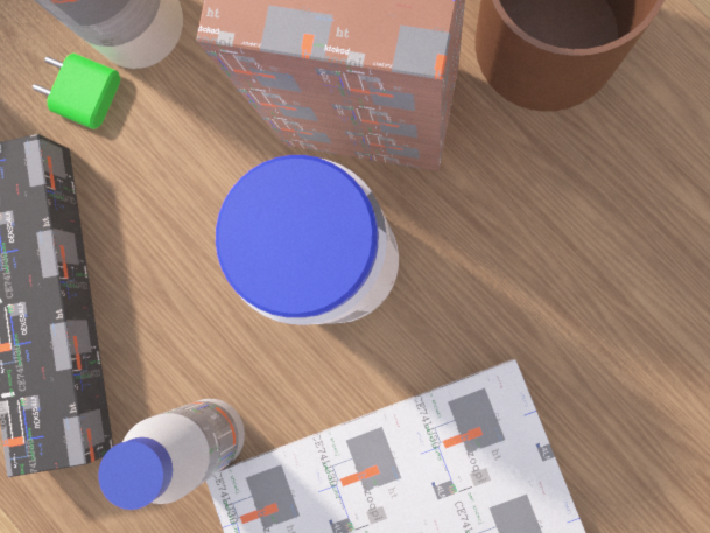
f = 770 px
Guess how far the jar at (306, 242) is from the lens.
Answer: The distance between the camera and the jar at (306, 242) comes out to 0.323 meters.
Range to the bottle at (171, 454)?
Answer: Measured from the camera, the bottle at (171, 454) is 0.361 meters away.
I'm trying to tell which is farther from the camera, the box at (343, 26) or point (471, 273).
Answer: Of the pair the box at (343, 26) and point (471, 273), the one farther out is point (471, 273).
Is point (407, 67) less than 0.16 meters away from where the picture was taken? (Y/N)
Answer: N
